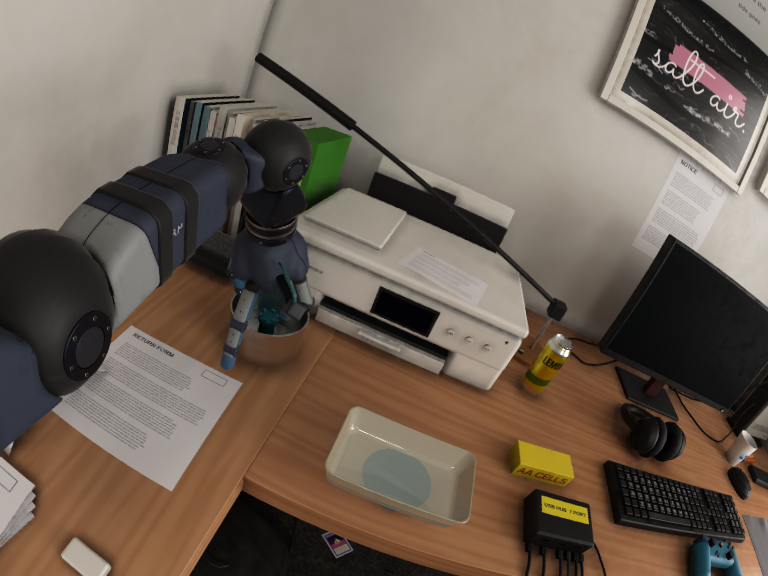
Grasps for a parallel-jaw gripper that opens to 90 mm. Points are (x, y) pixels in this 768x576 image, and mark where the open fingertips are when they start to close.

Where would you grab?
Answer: [[513, 441], [530, 485]]

